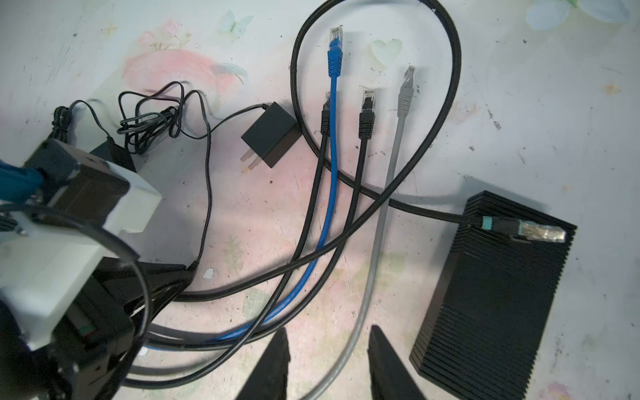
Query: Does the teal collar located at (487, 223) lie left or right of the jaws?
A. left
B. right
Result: B
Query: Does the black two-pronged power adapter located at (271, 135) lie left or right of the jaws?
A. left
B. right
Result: A
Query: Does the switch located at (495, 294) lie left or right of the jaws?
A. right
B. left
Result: A
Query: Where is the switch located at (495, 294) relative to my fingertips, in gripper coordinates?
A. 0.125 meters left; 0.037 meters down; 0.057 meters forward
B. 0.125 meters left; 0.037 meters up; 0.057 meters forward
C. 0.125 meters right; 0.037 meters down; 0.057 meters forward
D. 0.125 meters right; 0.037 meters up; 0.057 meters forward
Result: C
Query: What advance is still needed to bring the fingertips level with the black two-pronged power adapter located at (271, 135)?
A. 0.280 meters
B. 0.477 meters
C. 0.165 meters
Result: C
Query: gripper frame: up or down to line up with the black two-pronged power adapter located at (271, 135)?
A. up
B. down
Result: A
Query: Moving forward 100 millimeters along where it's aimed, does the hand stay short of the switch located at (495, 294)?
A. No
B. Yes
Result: A
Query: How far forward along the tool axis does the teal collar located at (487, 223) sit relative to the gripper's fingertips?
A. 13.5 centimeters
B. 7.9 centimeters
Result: B
